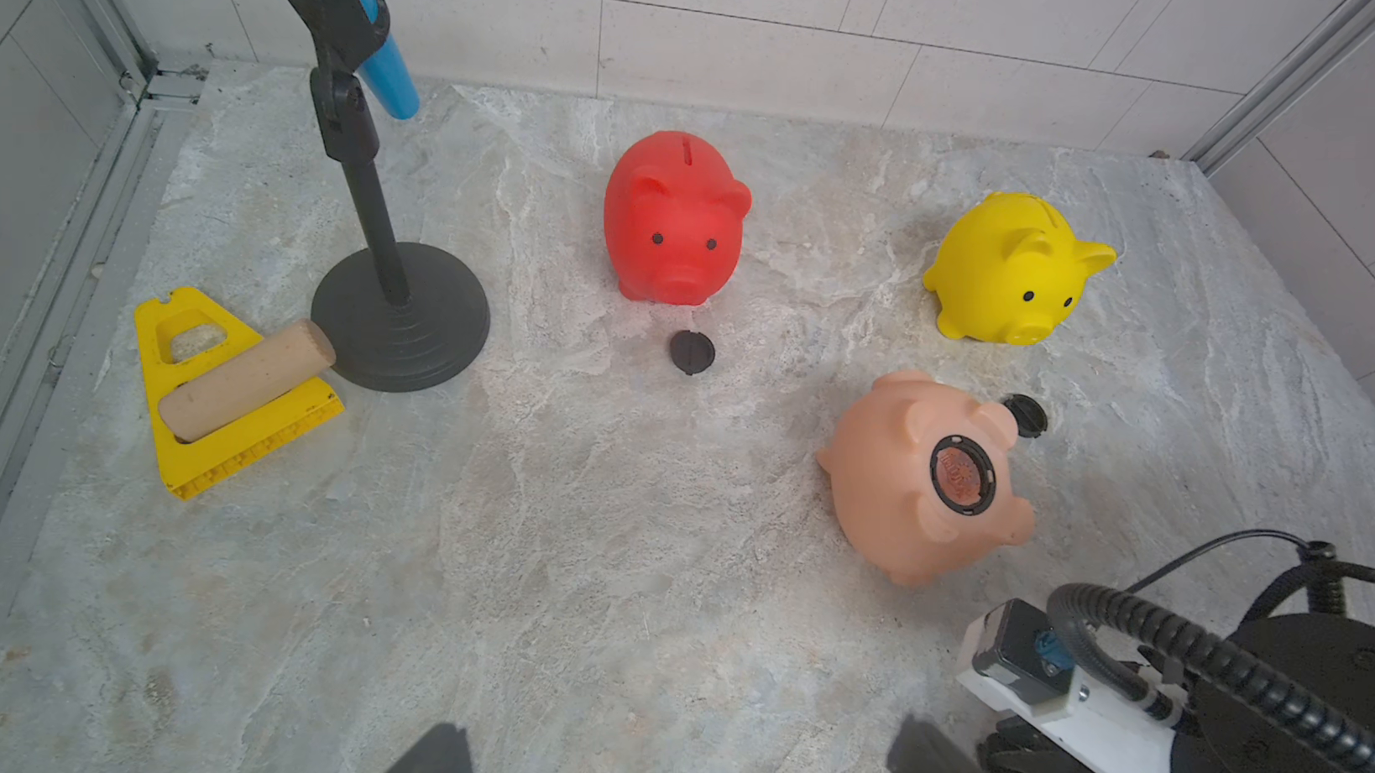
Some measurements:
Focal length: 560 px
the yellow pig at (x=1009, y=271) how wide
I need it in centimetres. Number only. 11.1
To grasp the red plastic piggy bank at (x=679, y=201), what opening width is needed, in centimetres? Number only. 9.7
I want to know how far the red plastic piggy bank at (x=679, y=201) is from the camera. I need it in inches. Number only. 14.6
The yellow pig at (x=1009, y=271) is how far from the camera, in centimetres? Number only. 42.9
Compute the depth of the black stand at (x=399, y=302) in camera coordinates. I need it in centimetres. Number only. 36.9
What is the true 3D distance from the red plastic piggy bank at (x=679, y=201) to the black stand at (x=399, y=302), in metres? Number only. 0.194
